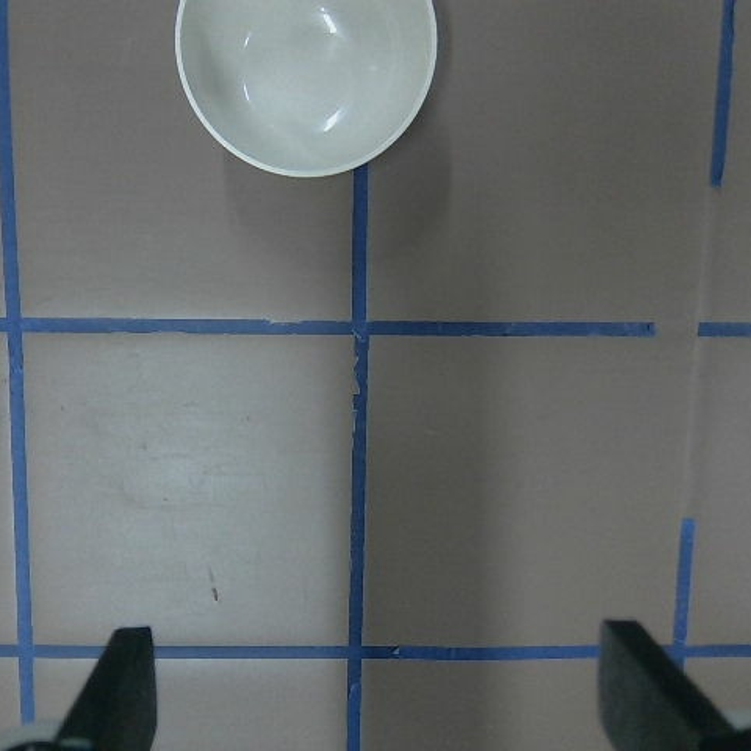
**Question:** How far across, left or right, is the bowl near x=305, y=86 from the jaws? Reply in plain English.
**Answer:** The side offset from the fingertips to the bowl near x=305, y=86 works out to 0.019 meters to the left.

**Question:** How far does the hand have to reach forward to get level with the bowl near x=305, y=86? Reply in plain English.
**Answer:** The approach-axis offset between the TCP and the bowl near x=305, y=86 is 0.351 meters.

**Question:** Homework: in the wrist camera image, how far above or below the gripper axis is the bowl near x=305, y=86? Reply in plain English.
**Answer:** In the end effector's frame, the bowl near x=305, y=86's up/down displacement from the approach line is 0.218 meters up.

